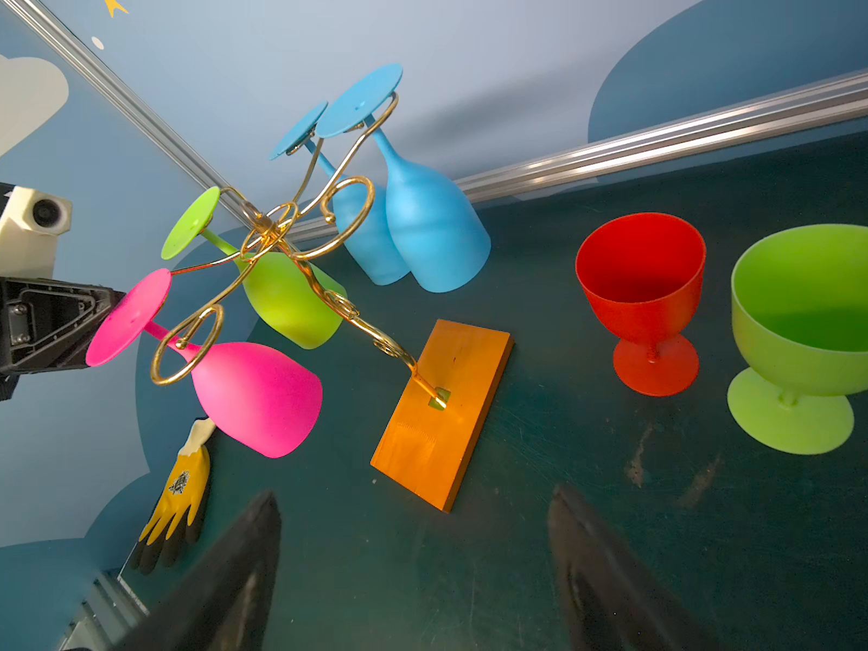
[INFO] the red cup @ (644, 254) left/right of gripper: right
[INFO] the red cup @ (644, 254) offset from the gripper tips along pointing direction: 24.0 centimetres
